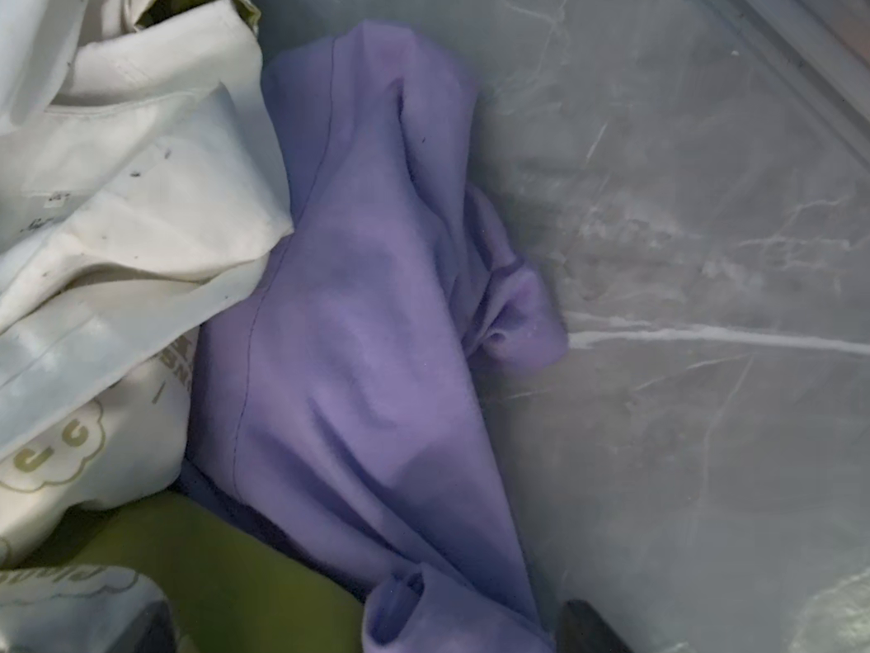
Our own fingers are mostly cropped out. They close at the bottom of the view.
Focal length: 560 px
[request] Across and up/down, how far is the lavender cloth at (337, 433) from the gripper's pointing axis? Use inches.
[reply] 0.3 inches to the left; 1.1 inches down.
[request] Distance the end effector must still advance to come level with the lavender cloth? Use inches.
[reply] About 3.3 inches.
